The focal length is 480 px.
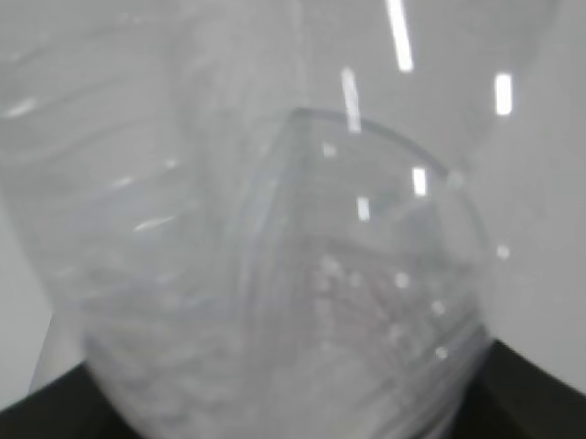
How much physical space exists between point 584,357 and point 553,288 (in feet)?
0.112

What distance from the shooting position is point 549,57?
260 millimetres

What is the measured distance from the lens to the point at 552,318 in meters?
0.241

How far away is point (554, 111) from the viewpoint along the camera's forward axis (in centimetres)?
25.4

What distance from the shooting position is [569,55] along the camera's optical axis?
0.835 feet

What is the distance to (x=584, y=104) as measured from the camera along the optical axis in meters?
0.247

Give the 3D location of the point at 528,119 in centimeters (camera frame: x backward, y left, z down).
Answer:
(-26.2, -12.9, -5.5)

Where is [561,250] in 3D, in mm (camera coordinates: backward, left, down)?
(-243, -136, 15)

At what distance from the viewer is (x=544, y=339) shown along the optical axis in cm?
24.2

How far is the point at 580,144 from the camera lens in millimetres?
245

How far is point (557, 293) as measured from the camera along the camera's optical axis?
24.2 centimetres

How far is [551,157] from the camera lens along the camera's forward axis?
251 millimetres

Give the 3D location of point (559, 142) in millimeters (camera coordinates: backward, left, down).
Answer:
(-250, -139, -40)
